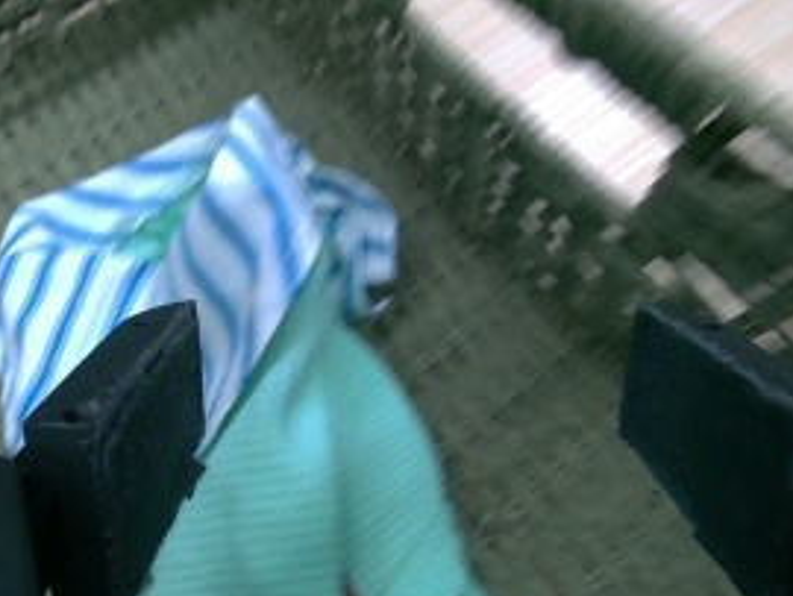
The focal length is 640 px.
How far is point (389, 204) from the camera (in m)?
0.229
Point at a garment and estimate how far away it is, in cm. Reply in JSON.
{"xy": [242, 230], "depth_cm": 15.0}
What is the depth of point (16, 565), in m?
0.054
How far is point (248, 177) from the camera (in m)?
0.146
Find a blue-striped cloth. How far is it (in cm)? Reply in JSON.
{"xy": [201, 224], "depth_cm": 15.0}
